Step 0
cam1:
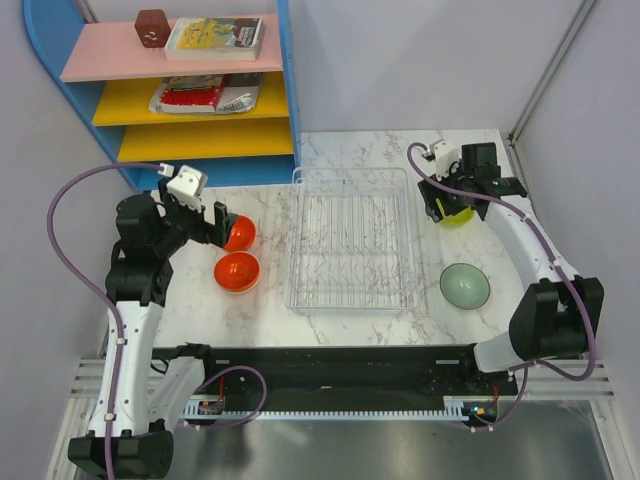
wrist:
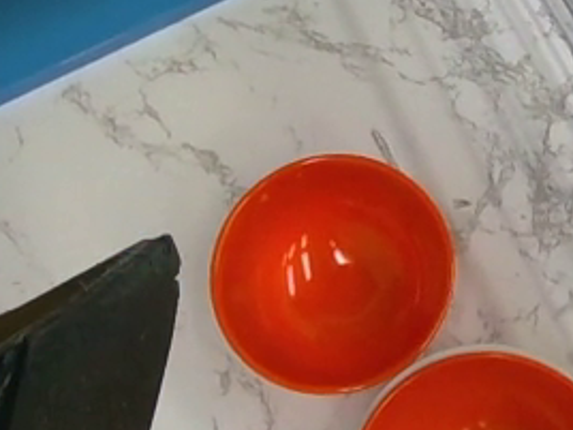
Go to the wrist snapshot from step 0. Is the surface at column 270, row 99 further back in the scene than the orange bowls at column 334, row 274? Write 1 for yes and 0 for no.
1

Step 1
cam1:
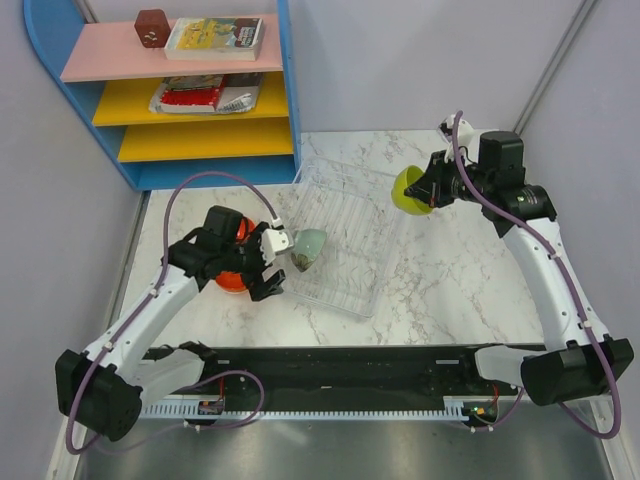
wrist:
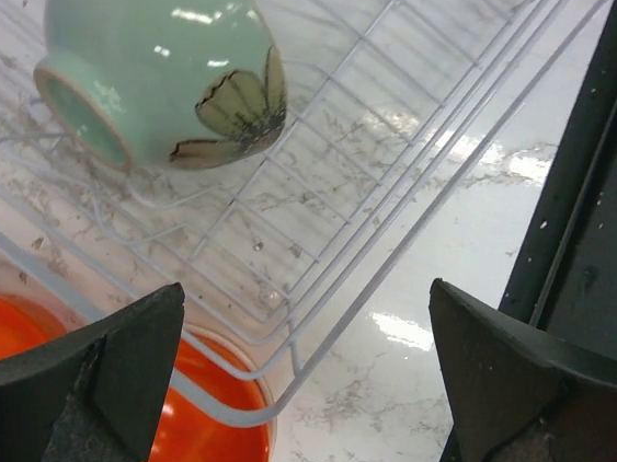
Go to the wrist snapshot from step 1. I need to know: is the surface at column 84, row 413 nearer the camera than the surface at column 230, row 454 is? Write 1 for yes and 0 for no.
1

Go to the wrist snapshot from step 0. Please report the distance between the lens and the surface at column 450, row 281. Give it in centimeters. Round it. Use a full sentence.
Seen from the camera, the surface at column 450, row 281 lies at a depth of 37 centimeters.

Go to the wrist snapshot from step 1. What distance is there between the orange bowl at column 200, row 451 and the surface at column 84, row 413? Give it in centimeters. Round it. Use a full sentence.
The actual distance between the orange bowl at column 200, row 451 and the surface at column 84, row 413 is close to 19 centimeters.

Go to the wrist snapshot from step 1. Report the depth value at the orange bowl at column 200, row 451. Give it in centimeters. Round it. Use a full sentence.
In camera coordinates, the orange bowl at column 200, row 451 has a depth of 25 centimeters.

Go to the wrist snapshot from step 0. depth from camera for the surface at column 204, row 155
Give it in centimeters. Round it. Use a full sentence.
From where the picture was taken, the surface at column 204, row 155 is about 48 centimeters away.

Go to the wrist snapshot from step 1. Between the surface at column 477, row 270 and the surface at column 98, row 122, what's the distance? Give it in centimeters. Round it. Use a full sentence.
Going straight from the surface at column 477, row 270 to the surface at column 98, row 122 covers 23 centimeters.

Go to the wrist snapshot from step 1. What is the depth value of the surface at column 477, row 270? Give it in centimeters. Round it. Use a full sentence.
From the lens, the surface at column 477, row 270 is about 28 centimeters away.

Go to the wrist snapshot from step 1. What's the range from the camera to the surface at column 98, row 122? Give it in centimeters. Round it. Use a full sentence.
From the lens, the surface at column 98, row 122 is about 17 centimeters away.

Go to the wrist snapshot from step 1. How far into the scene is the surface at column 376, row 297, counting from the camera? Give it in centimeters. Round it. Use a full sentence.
Relative to the camera, the surface at column 376, row 297 sits at a depth of 28 centimeters.

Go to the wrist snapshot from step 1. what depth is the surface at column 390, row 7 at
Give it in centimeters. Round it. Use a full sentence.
Seen from the camera, the surface at column 390, row 7 lies at a depth of 27 centimeters.

